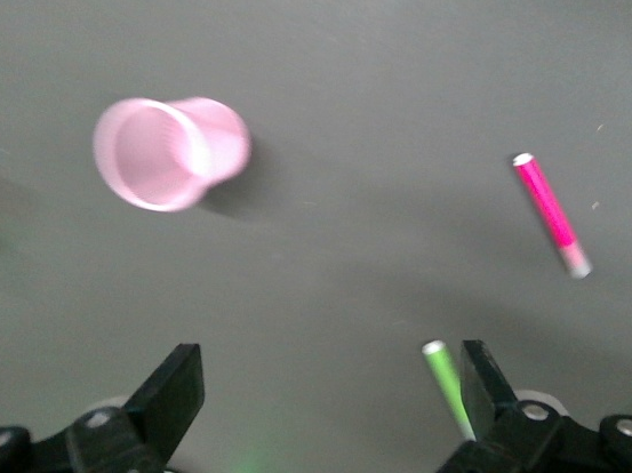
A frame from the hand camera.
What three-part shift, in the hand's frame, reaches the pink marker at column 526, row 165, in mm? Move 158 millimetres to the right, 76 millimetres up and 241 millimetres forward.
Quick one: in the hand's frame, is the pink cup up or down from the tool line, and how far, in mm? Just 87 millimetres up.
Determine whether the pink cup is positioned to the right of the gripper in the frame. no
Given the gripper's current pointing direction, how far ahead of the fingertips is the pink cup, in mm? It's 264 millimetres.
